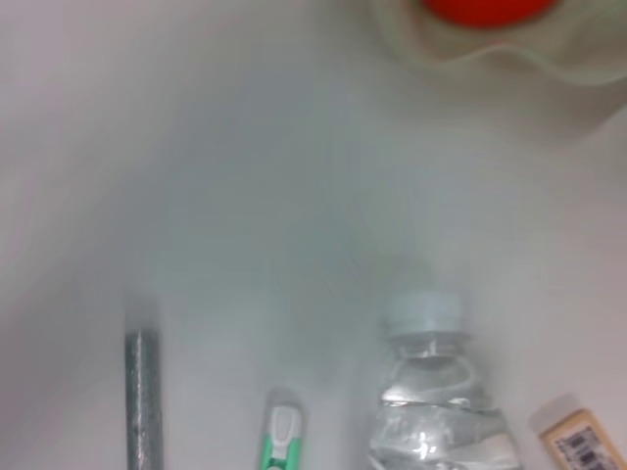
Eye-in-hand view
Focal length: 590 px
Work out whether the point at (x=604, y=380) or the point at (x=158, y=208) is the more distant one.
point at (x=158, y=208)
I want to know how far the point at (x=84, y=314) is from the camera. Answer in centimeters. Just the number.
28.9
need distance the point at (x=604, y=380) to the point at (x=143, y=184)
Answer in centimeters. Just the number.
23.5
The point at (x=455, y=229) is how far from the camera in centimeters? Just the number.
28.0
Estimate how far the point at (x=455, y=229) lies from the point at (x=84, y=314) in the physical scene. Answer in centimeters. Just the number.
18.2
